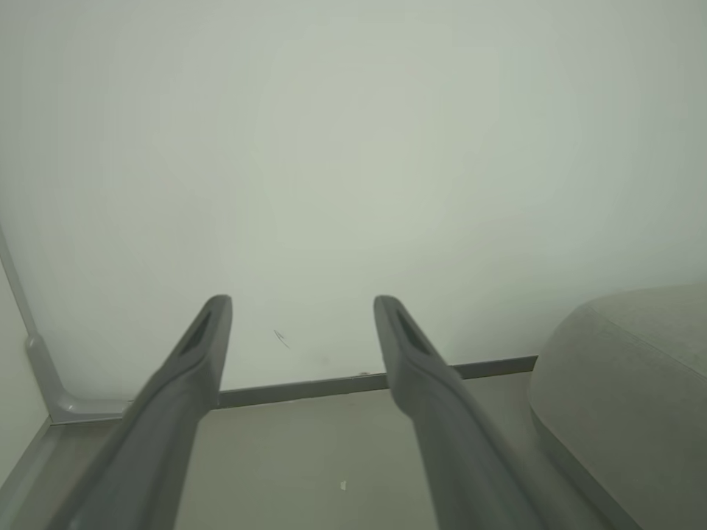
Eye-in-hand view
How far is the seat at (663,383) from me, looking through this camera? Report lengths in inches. roughly 18.9 in
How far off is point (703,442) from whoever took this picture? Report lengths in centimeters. roughly 42.9 cm
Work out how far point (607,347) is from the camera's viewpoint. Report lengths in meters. roughly 0.556 m
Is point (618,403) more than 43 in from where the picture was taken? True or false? false
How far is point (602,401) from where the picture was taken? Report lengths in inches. roughly 21.8 in
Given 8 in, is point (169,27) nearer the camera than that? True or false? false
